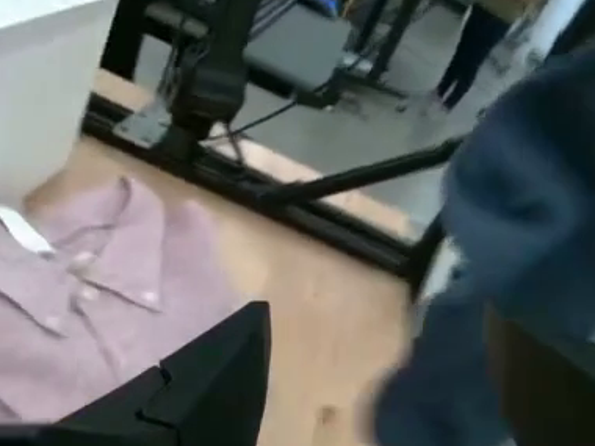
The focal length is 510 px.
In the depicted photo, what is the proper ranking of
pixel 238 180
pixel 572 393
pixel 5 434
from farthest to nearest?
pixel 238 180, pixel 572 393, pixel 5 434

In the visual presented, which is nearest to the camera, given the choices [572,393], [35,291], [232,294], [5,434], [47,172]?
[5,434]

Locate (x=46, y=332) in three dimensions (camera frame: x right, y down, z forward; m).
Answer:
(-0.168, 0.074, 0.348)

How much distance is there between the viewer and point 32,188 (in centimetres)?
53.4

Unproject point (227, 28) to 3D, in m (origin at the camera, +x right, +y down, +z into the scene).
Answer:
(-0.077, -0.218, 0.577)

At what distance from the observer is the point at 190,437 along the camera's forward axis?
6.3 cm

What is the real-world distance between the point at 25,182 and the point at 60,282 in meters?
0.182

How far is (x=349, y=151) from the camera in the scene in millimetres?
3182

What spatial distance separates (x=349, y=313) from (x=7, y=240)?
371mm

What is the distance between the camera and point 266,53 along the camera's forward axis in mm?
1004

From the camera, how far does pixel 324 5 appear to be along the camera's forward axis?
4.935ft

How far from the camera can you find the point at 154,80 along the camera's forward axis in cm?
102.5

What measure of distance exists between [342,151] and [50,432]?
3.154m

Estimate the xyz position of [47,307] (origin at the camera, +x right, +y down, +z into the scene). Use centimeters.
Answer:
(-17.2, 5.9, 36.0)

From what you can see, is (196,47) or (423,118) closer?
(196,47)

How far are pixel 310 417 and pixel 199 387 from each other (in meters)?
0.437

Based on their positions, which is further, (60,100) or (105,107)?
(105,107)

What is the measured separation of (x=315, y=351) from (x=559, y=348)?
478 mm

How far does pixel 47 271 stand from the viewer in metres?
0.383

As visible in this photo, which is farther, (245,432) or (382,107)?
(382,107)

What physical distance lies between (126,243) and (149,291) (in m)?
0.053

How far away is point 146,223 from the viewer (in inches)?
18.40

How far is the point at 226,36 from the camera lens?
58.2 centimetres
